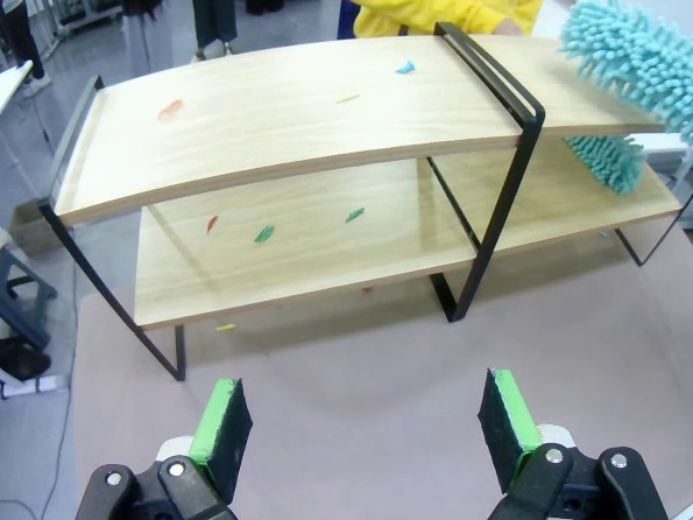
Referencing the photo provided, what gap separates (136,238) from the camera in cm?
181.3

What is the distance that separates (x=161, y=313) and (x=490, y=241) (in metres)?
0.372

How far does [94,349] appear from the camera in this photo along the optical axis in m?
0.577

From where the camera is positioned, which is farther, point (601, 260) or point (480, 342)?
point (601, 260)

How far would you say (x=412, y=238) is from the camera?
0.493 m

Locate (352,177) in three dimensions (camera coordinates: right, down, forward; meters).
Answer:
(0.008, -0.109, 0.556)

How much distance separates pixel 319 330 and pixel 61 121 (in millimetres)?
3043

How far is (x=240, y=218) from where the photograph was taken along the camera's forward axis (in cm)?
51.4

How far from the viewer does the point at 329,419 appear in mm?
525

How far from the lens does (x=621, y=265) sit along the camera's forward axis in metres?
0.664

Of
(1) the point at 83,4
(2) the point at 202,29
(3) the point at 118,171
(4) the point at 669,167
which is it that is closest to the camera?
(3) the point at 118,171

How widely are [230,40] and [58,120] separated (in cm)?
143.0

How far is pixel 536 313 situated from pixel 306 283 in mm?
377

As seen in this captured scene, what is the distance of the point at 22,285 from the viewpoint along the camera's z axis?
5.234 feet

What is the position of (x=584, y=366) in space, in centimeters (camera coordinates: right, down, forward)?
(35.9, 16.0, 55.6)

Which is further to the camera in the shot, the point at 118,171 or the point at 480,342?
the point at 480,342

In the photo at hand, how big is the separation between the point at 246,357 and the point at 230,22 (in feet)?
9.586

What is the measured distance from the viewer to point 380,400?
540 millimetres

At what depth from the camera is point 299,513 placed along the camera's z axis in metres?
0.453

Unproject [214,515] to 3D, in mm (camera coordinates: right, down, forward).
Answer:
(-28, 54, 75)

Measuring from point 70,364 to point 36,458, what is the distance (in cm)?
43.0

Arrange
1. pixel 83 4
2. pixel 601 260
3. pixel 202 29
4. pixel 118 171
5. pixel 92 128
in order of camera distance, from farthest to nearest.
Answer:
pixel 83 4 > pixel 202 29 > pixel 601 260 > pixel 92 128 > pixel 118 171
